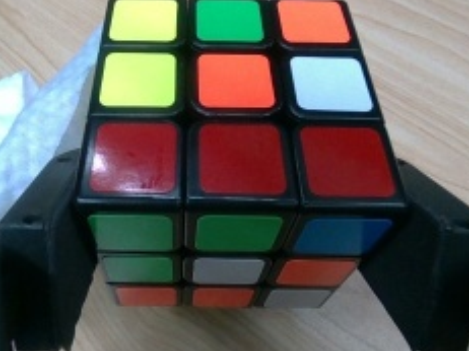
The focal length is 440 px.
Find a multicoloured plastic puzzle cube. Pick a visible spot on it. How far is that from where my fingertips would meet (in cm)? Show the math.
Where the fingertips would meet: pixel (214, 194), depth ≈ 11.2 cm
Multicoloured plastic puzzle cube: pixel (242, 195), depth ≈ 6.5 cm
Forward = object depth - fingertip depth = 6.5 - 11.2 = -4.7 cm
Right of the fingertips ≈ 0.0 cm
Down from the fingertips ≈ -0.3 cm
Total distance = √(forward² + right² + down²) = √((-4.7)² + 0.0² + (-0.3)²) = 4.7 cm
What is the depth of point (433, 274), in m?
0.065
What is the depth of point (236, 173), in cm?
6.7
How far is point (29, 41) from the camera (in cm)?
20.7
